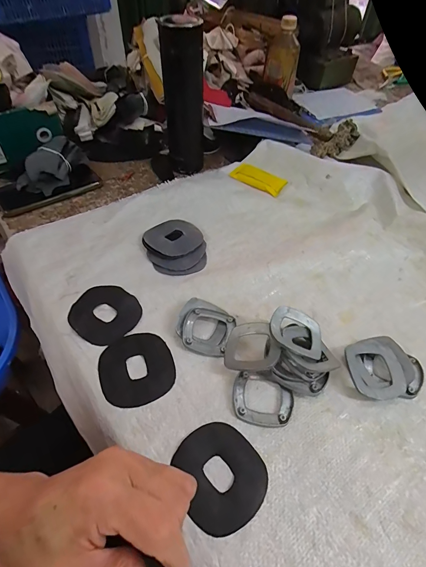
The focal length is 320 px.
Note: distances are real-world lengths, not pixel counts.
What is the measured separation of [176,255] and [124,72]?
0.593 metres

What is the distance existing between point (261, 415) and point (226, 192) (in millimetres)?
381

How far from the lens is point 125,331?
37.1 cm

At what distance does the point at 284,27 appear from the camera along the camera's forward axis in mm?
687

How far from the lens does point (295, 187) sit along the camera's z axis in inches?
23.13

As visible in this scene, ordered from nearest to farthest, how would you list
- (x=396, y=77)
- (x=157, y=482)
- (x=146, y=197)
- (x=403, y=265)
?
(x=157, y=482), (x=403, y=265), (x=146, y=197), (x=396, y=77)

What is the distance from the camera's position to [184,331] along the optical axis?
36.7 cm

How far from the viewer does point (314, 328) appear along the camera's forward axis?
360 millimetres

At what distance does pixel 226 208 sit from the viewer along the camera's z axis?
537mm

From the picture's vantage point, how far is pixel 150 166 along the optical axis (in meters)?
0.627

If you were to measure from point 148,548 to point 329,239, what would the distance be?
442mm

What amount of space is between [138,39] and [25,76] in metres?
0.270

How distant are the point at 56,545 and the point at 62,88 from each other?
0.743 meters

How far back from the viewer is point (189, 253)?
458 mm

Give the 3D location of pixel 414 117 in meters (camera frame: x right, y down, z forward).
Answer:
(0.505, -0.417, 0.802)

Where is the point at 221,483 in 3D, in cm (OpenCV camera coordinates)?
(0.7, 17.6, 28.0)

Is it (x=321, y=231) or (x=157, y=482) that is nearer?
(x=157, y=482)

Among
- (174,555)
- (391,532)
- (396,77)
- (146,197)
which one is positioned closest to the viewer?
(174,555)

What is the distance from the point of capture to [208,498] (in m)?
0.272

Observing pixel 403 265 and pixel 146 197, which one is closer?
pixel 403 265

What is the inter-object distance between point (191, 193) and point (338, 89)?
2.174 feet

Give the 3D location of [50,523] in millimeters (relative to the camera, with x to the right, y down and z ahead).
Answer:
(-81, 120, 158)

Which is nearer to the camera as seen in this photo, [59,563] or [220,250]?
[59,563]
